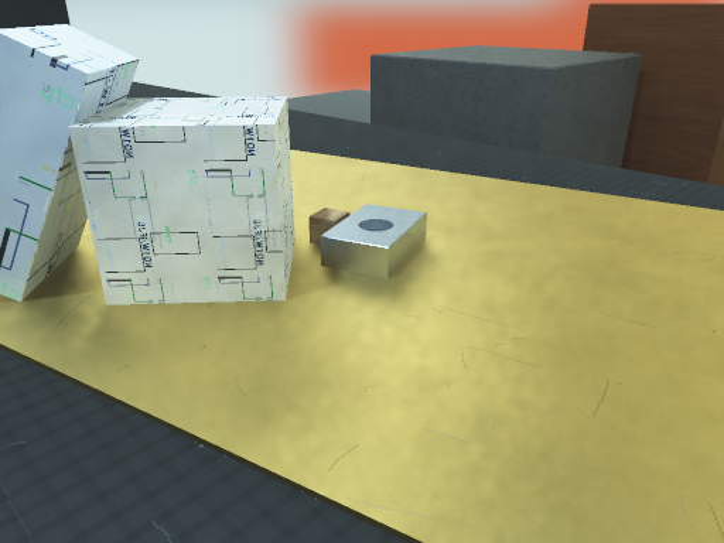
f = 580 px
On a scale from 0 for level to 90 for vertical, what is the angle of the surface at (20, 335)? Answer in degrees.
Approx. 0 degrees

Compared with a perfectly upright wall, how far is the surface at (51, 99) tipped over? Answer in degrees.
Approx. 0 degrees

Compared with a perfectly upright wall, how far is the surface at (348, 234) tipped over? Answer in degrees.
Approx. 88 degrees

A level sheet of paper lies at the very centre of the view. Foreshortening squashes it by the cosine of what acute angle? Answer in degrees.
Approx. 65 degrees

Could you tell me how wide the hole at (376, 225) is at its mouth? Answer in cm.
Approx. 2 cm

